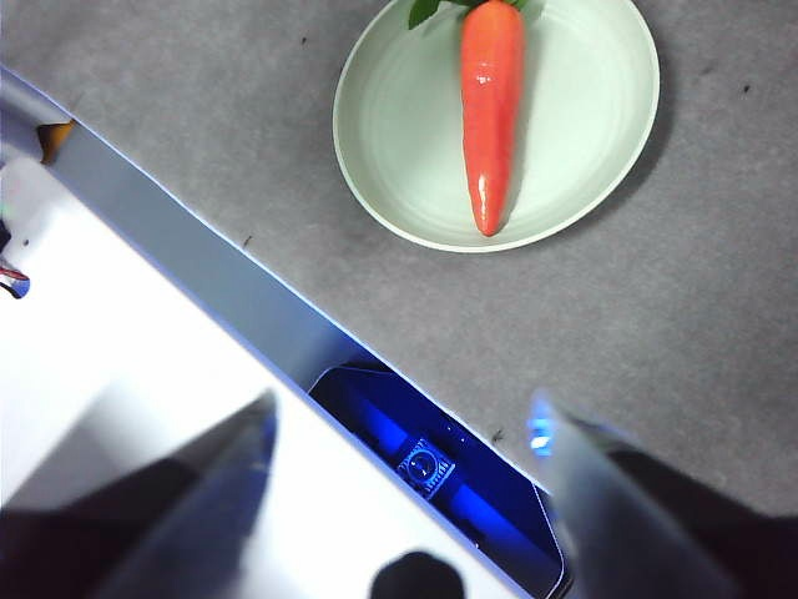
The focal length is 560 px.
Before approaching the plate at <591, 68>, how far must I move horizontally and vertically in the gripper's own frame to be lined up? 11.4 centimeters right, 7.9 centimeters up
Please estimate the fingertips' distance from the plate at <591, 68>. 29.6 centimeters
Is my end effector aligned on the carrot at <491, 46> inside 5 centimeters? no
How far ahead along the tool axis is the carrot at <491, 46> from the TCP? 24.7 centimeters
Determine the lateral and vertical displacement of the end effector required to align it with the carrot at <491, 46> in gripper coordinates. 4.9 centimeters right, 9.0 centimeters up
